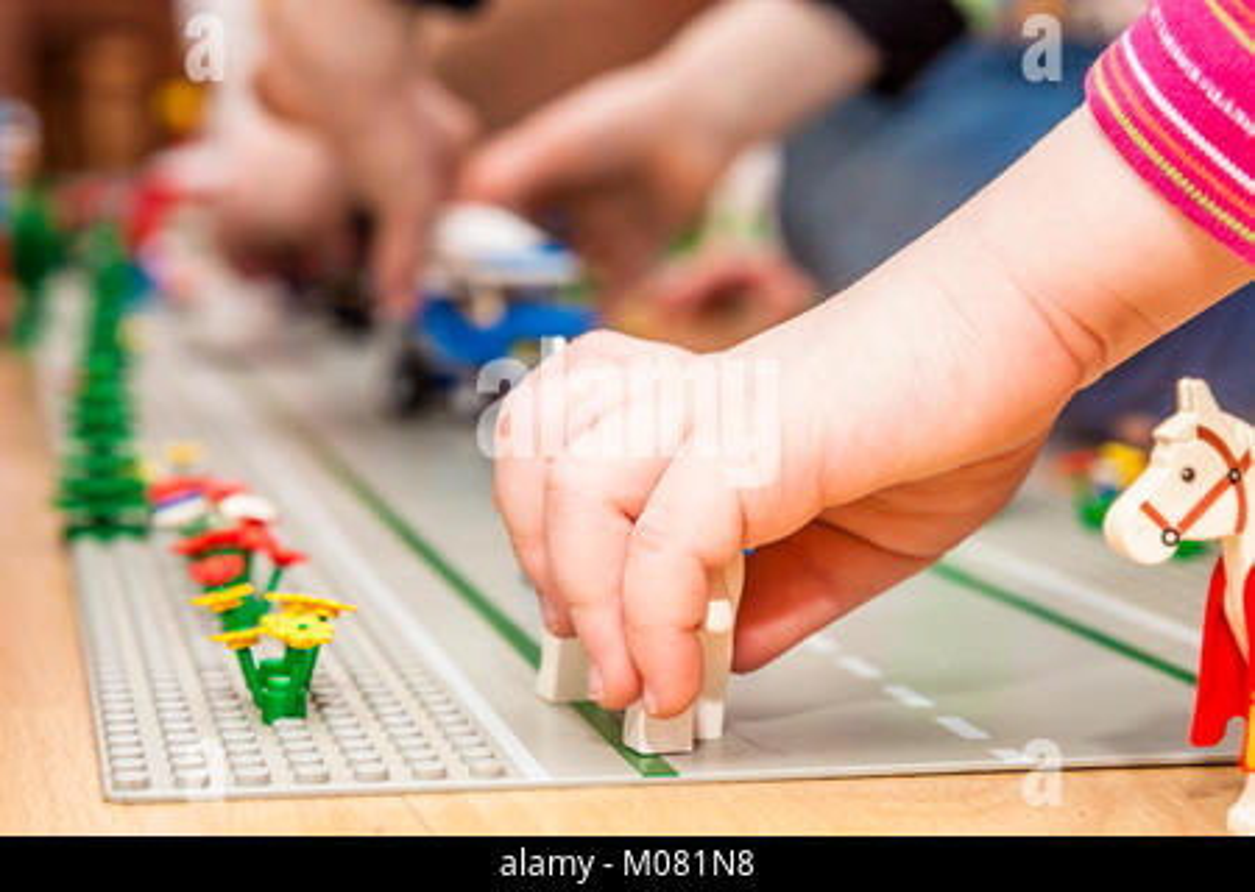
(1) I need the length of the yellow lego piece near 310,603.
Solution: Approx. 0.6 in.
